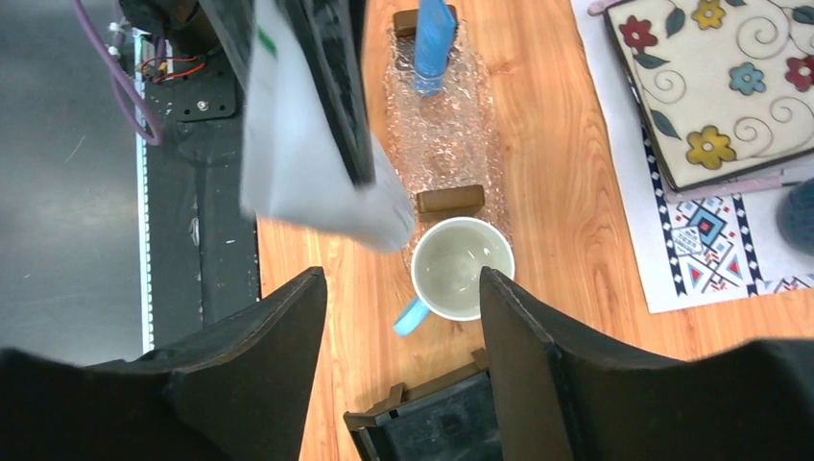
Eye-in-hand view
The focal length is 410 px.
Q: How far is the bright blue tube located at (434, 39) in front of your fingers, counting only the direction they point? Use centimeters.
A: Approx. 24.5 cm.
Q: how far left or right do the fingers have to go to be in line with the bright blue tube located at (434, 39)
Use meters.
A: Right 0.030 m.
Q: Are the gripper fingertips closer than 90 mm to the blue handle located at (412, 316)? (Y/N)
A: N.
